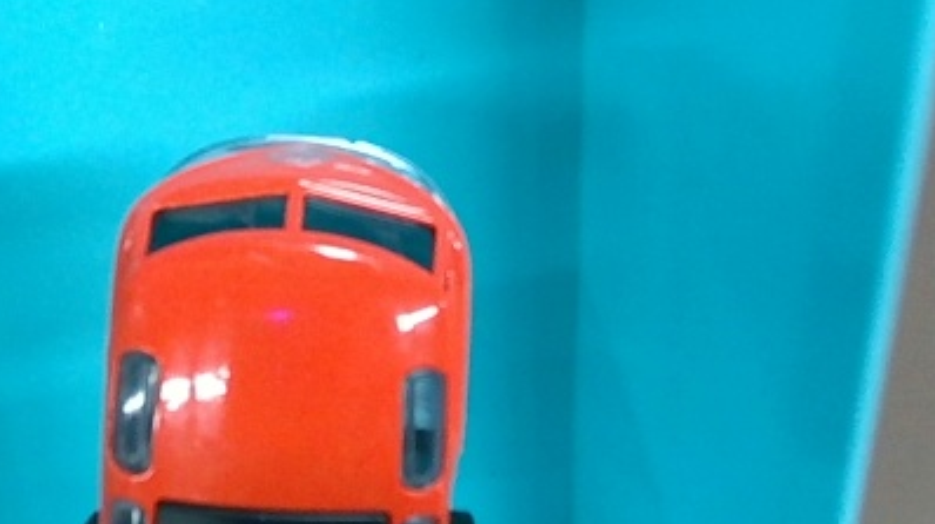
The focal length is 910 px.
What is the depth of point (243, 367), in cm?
10.9
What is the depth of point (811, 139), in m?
0.163
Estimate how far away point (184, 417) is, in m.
0.110
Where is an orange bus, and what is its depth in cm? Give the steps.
Pixel: (287, 339)
Edge pixels: (105, 456), (455, 474)
Apparent span = sqrt((455 - 105)**2 + (474 - 456)**2) = 350 px
Real span ~ 4.4 cm
Depth = focal length * real span / apparent span = 910 * 4.4 / 350 = 11.4 cm
